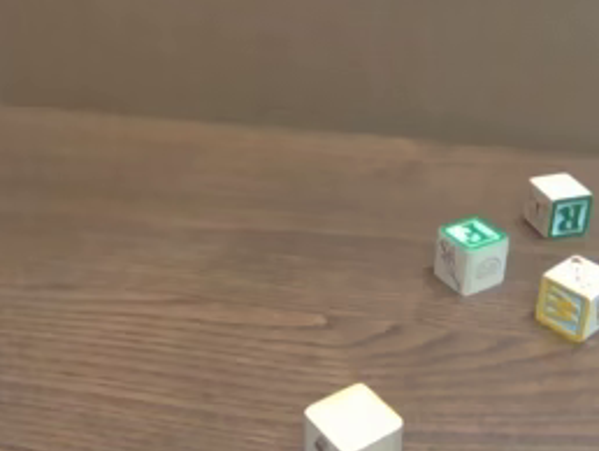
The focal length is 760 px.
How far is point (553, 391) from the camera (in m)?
0.361
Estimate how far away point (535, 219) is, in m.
0.491
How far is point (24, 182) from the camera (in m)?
0.543
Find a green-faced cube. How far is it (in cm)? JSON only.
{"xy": [470, 263], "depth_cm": 41.6}
